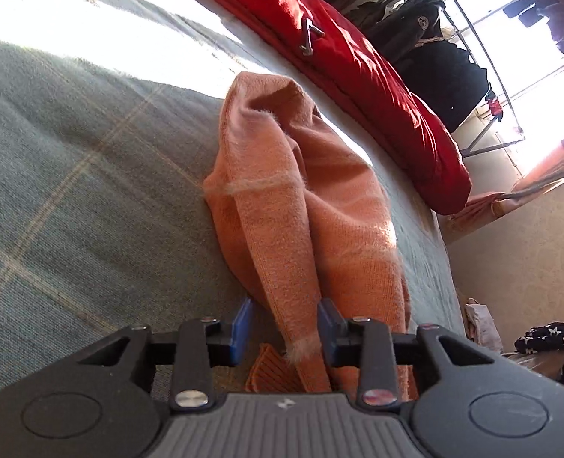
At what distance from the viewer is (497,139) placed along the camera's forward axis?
2.08 m

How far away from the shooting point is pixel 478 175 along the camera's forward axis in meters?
2.12

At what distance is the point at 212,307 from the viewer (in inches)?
8.67

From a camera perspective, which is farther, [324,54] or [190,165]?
[324,54]

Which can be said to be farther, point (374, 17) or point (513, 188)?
point (513, 188)

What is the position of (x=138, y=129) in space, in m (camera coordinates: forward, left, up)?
(0.244, 0.122, 0.085)

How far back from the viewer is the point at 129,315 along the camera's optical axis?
6.80 inches

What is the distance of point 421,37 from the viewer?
123.8cm

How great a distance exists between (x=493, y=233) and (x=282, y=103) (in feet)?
6.54

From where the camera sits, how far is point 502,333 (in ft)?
4.56

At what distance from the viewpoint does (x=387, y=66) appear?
3.148ft

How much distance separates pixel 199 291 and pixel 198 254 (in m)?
0.03

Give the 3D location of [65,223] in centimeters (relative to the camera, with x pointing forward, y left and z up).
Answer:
(16.4, 13.3, 0.4)

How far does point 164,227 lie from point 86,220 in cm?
6.0

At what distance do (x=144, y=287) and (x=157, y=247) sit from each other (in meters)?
0.03

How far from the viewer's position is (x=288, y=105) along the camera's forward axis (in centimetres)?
31.3

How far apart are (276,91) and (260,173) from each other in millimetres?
142

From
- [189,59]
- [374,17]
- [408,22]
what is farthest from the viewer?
[374,17]

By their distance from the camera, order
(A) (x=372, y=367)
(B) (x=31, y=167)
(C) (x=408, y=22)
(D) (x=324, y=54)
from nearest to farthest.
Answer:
(A) (x=372, y=367) → (B) (x=31, y=167) → (D) (x=324, y=54) → (C) (x=408, y=22)

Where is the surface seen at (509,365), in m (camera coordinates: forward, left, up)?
(0.060, -0.057, -0.034)

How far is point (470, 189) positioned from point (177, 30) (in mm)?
979

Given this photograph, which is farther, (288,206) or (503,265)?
(503,265)

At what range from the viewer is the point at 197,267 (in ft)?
0.75
